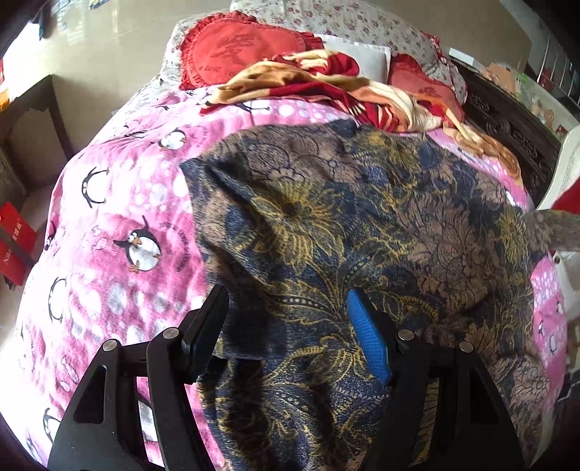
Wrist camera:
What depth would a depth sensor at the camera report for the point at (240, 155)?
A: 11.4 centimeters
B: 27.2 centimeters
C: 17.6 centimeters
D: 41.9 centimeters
C
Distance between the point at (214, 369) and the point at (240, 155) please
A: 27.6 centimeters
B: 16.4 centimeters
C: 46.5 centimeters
B
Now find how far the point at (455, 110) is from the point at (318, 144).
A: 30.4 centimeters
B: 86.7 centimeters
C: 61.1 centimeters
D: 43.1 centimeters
B
